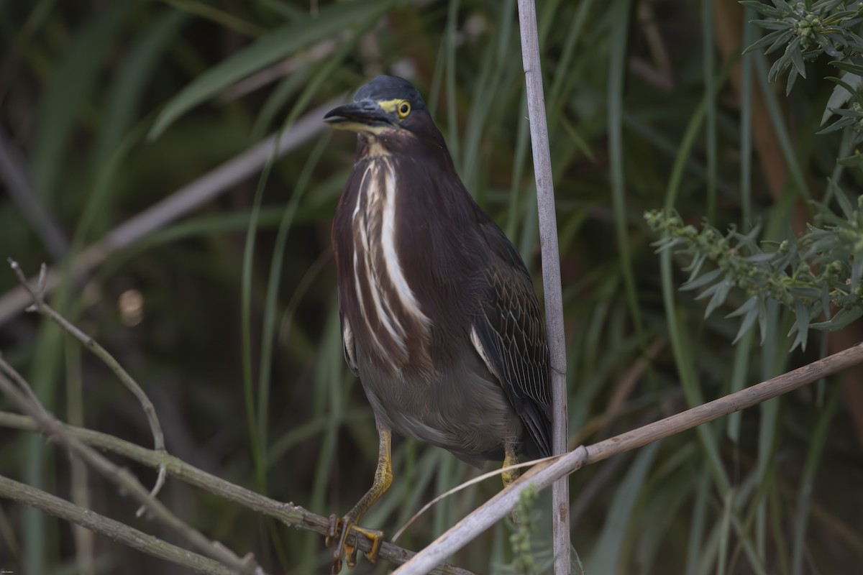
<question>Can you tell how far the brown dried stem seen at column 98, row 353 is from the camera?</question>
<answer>37 in</answer>
